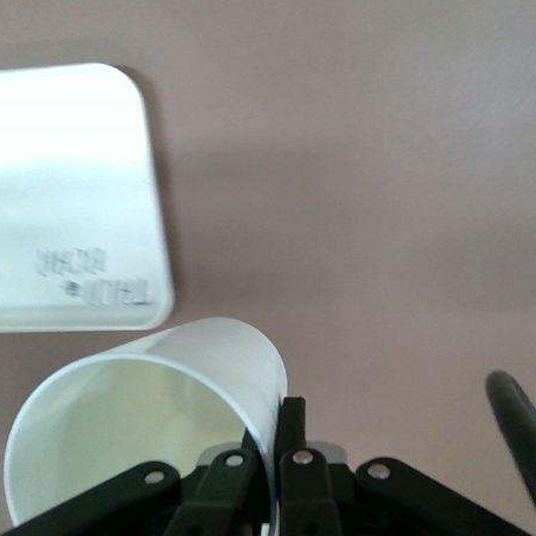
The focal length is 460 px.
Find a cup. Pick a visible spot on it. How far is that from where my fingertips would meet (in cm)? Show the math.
Where the fingertips would meet: pixel (278, 420), depth ≈ 16.4 cm
Cup: pixel (176, 393), depth ≈ 20.8 cm
Ahead = object depth − fingertip depth = 20.8 − 16.4 = 4.4 cm
Right of the fingertips ≈ -5.0 cm
Down from the fingertips ≈ 0.4 cm
Total distance = √(ahead² + right² + down²) = √(4.4² + (-5.0)² + 0.4²) = 6.7 cm
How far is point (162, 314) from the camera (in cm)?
40.8
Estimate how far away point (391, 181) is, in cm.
36.0
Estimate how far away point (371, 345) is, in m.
0.399
